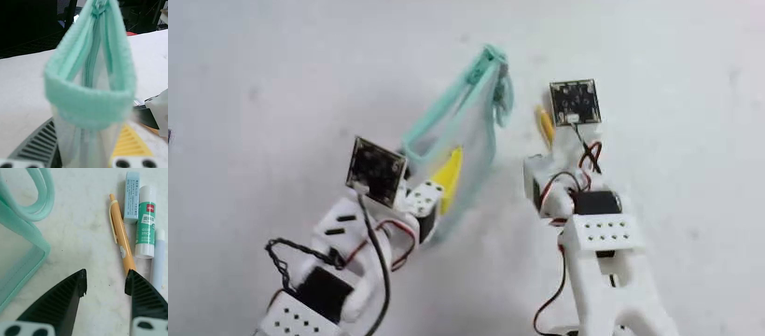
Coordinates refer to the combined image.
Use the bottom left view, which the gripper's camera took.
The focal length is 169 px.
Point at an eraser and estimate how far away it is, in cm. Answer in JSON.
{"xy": [132, 196], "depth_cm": 19.1}
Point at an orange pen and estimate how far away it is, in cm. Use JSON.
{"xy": [121, 243], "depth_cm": 18.6}
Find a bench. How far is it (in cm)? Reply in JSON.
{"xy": [84, 206], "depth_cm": 20.3}
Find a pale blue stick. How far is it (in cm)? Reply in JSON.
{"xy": [158, 260], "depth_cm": 18.0}
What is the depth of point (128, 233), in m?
0.196
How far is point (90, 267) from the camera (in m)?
0.187
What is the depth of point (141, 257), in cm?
18.5
